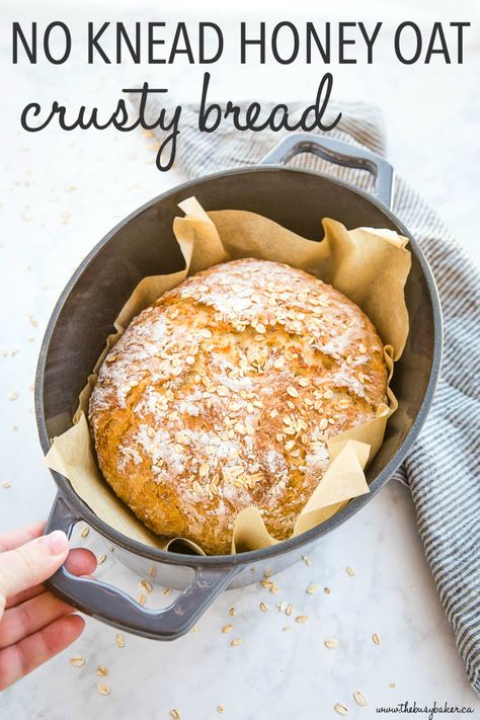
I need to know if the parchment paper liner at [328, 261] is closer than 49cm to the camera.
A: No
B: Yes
A
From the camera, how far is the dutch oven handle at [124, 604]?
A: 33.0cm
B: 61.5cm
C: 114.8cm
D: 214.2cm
B
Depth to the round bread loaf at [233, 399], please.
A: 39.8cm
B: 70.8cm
B
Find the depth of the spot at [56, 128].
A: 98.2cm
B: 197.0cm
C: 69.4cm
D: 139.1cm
A
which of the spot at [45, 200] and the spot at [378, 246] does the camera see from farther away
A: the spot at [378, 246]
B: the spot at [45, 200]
B
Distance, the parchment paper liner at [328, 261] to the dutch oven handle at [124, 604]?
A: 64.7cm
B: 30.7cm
B
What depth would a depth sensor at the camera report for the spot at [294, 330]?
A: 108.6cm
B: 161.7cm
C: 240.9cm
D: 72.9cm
D
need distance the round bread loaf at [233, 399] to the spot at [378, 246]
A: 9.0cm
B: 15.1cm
B
